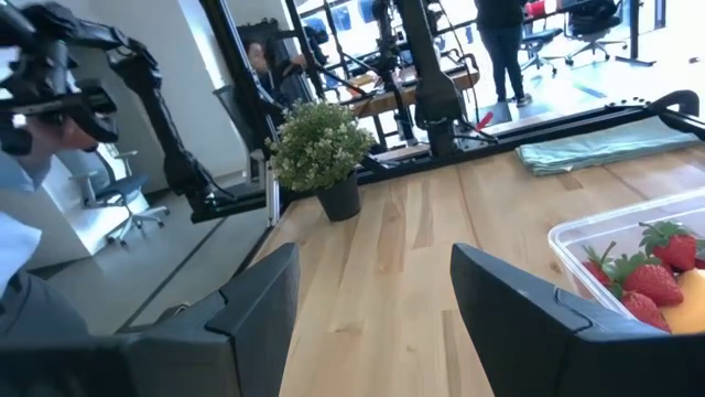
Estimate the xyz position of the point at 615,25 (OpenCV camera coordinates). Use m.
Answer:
(2.956, -1.922, 3.962)

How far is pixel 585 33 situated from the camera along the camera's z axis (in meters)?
4.062

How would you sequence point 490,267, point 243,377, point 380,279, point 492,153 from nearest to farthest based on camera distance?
point 243,377 < point 490,267 < point 380,279 < point 492,153

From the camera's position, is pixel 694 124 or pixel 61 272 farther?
pixel 61 272

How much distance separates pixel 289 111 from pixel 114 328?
2408 millimetres

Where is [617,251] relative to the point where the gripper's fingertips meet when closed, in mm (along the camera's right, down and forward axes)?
(246, 34, 232)

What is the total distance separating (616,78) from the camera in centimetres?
348.5

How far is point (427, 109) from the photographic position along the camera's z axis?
0.696 m

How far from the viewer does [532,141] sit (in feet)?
2.307

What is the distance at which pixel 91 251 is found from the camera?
352.3cm

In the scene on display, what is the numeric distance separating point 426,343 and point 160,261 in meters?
3.236

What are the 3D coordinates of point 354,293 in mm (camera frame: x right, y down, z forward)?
(3, 124, 462)

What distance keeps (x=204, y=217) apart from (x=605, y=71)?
4496mm

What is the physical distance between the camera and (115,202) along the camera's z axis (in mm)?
3568

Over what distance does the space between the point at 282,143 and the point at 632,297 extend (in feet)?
1.583

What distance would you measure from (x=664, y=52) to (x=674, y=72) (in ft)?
2.228

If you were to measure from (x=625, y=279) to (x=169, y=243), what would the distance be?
145.72 inches

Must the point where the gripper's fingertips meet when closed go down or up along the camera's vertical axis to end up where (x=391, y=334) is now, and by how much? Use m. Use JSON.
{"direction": "down", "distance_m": 0.127}

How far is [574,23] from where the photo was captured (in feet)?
13.253

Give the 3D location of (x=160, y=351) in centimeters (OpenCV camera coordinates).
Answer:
(-2.0, 1.6, 3.8)

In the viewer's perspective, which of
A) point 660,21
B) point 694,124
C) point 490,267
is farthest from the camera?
point 660,21

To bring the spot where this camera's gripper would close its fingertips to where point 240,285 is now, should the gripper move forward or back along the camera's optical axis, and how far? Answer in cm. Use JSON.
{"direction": "back", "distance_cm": 3.3}

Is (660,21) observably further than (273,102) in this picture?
Yes

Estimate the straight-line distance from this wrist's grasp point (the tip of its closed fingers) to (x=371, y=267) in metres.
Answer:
0.403

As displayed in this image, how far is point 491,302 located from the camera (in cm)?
8.3

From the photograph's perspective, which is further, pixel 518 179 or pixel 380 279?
pixel 518 179

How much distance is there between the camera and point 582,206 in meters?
0.476
